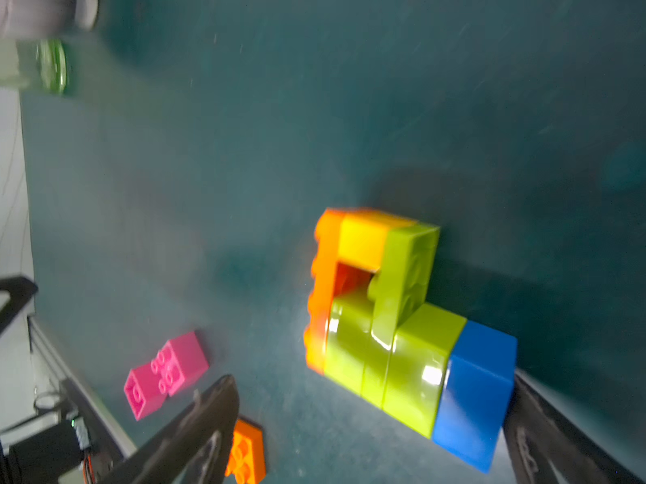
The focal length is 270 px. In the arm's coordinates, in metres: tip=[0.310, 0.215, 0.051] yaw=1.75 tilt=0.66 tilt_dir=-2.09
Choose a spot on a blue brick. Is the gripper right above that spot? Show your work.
Blue brick: pixel (476, 394)
Where the gripper would land: (371, 384)
Offset right in the image ≈ 0.035 m
Offset up in the image ≈ 0.007 m (as if seen from straight overhead; perspective puts the point's pixel below the landing spot)
Image right, in the arm's axes = (cos(yaw), sin(yaw)) = (cos(1.75), sin(1.75)) = (-0.178, 0.984)
Image up, in the arm's axes = (-sin(yaw), cos(yaw)) = (-0.984, -0.178)
Move = offset right × image right + offset up × image up = 0.035 × (-0.178, 0.984) + 0.007 × (-0.984, -0.178) = (-0.013, 0.033) m
Goal = tip + move = (0.310, 0.215) + (-0.013, 0.033) = (0.297, 0.248) m
Length of the move = √((-0.013)² + 0.033²) = 0.035 m
Lined up (within 0.02 m)? 0.035 ≥ 0.02, so no
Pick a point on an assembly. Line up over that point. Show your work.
Assembly: pixel (400, 330)
Where the gripper would land: (371, 384)
Offset right in the image ≈ 0.010 m
Offset up in the image ≈ 0.021 m
Image right, in the arm's axes = (cos(yaw), sin(yaw)) = (cos(1.75), sin(1.75)) = (-0.178, 0.984)
Image up, in the arm's axes = (-sin(yaw), cos(yaw)) = (-0.984, -0.178)
Move = offset right × image right + offset up × image up = 0.010 × (-0.178, 0.984) + 0.021 × (-0.984, -0.178) = (-0.022, 0.006) m
Goal = tip + move = (0.310, 0.215) + (-0.022, 0.006) = (0.288, 0.221) m
Length of the move = √((-0.022)² + 0.006²) = 0.023 m
Lined up already (within 0.02 m)? 0.023 ≥ 0.02, so no
